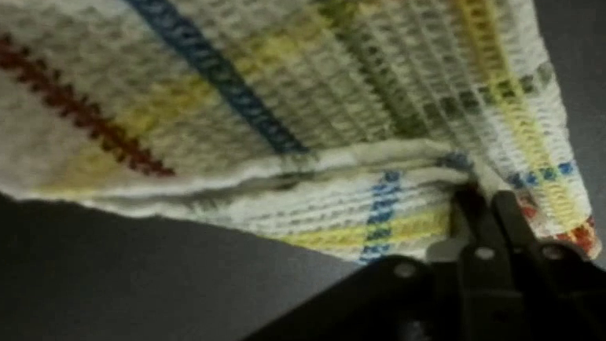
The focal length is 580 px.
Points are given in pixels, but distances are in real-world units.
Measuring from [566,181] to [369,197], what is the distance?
6.1cm

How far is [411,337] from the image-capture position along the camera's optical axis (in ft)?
0.395

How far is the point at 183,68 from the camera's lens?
13.3 cm

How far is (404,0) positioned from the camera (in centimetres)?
12.5

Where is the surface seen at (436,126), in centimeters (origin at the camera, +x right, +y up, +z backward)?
(3.5, 1.2, -15.0)

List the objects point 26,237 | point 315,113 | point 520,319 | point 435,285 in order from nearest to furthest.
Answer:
point 520,319 → point 435,285 → point 315,113 → point 26,237

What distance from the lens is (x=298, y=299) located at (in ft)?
0.672

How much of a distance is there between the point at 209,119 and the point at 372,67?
1.61 inches

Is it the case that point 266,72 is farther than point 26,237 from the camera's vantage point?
No

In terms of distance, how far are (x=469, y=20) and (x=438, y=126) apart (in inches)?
1.23

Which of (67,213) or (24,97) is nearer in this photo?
(24,97)

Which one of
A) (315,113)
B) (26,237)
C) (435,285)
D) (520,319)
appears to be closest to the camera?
(520,319)

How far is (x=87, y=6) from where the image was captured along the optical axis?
122 mm

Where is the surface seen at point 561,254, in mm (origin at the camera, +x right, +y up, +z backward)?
(57, -18, -120)

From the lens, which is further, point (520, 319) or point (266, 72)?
point (266, 72)

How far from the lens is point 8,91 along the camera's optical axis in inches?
5.22

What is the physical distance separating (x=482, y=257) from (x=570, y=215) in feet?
0.240

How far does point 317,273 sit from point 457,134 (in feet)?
0.235

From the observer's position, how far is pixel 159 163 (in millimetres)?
149

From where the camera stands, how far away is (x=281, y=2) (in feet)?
0.408

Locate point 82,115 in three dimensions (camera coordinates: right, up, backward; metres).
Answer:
(-0.049, 0.012, -0.139)

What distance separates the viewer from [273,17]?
12.6cm

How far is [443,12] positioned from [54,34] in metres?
0.081
